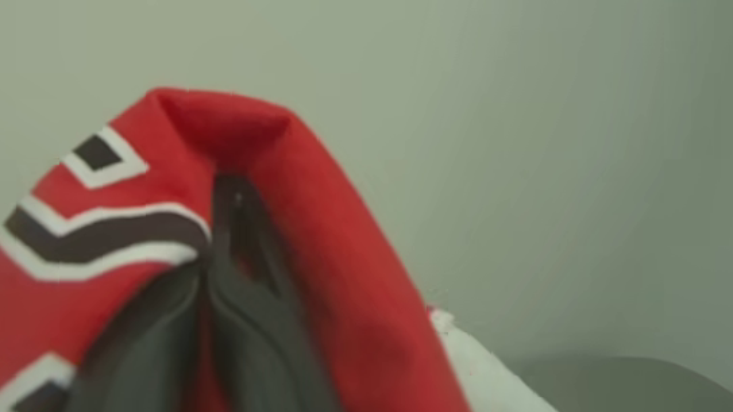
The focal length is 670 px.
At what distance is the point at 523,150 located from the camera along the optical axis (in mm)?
712

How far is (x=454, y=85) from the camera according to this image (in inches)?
24.35

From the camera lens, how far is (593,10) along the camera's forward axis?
661 millimetres

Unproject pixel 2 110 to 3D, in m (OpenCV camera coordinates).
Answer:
(-0.255, -0.065, 0.423)

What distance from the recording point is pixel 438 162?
0.656 metres

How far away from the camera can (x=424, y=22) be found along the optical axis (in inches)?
22.38

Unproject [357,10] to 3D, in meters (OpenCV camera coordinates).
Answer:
(-0.007, -0.157, 0.529)

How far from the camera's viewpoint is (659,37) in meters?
0.733

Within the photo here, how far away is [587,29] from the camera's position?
2.196 feet

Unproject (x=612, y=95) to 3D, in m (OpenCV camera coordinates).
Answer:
(0.254, -0.117, 0.743)

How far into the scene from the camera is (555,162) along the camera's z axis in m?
0.752

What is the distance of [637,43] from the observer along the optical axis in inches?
28.64
